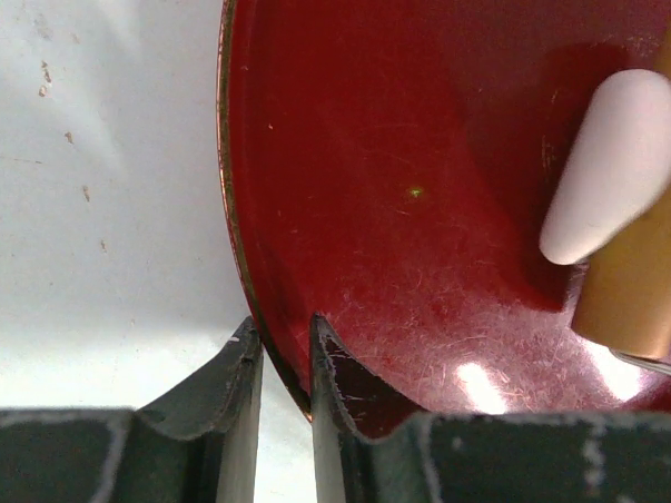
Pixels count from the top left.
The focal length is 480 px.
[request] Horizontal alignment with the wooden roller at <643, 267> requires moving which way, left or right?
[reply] Right
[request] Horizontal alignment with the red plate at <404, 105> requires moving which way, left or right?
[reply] Right
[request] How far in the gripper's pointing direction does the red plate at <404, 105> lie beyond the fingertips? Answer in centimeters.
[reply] 5.0 cm
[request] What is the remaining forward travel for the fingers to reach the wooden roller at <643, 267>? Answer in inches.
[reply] 0.6 in
